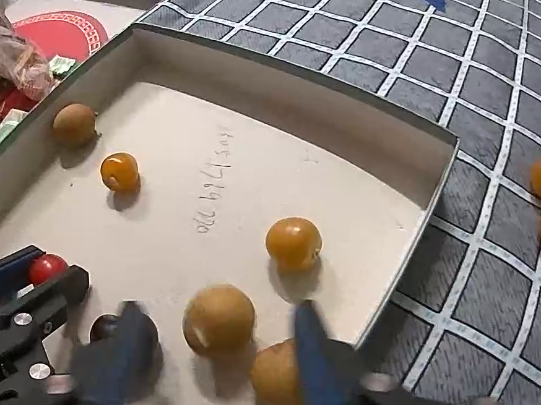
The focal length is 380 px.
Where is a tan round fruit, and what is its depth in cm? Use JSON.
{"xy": [220, 316], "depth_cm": 12.8}
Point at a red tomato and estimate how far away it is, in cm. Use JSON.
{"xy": [48, 266], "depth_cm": 16.0}
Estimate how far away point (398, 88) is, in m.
0.195
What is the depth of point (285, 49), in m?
0.230
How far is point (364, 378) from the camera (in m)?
0.076
